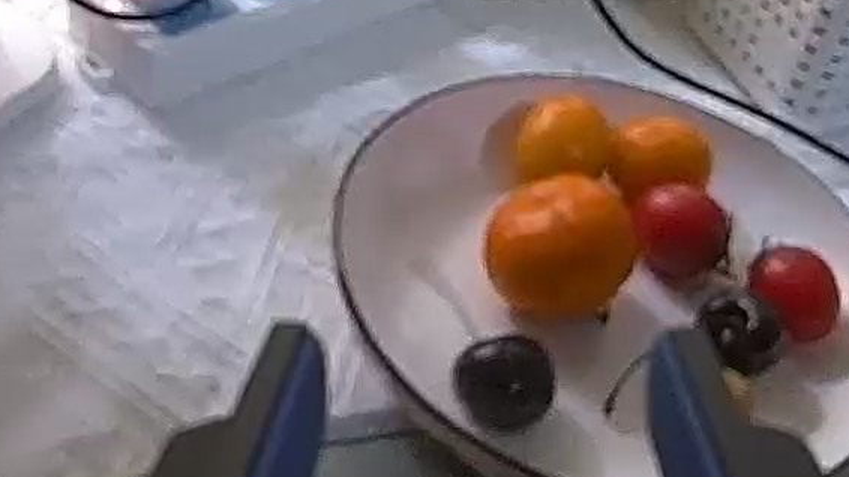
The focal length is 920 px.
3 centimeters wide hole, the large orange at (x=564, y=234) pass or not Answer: No.
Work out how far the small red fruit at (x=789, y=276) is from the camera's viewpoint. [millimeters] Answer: 267 millimeters.
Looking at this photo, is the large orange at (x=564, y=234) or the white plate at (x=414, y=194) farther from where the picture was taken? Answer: The white plate.
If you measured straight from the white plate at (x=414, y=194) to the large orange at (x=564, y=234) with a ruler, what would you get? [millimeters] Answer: 59 millimeters.
